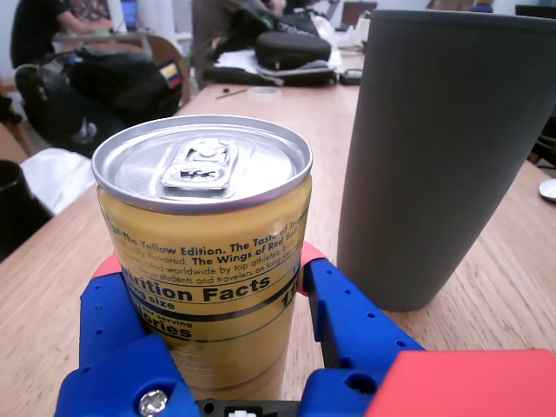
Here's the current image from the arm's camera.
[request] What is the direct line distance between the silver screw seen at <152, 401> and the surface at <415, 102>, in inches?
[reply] Roughly 6.0 inches.
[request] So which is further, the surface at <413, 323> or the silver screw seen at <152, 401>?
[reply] I think the surface at <413, 323>.
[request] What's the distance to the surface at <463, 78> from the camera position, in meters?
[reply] I'd say 0.123 meters.
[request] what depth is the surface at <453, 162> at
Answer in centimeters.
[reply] 14.5 centimeters from the camera.
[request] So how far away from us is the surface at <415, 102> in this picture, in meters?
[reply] About 0.138 meters.
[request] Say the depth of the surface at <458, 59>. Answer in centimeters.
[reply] I'd estimate 12.0 centimeters.
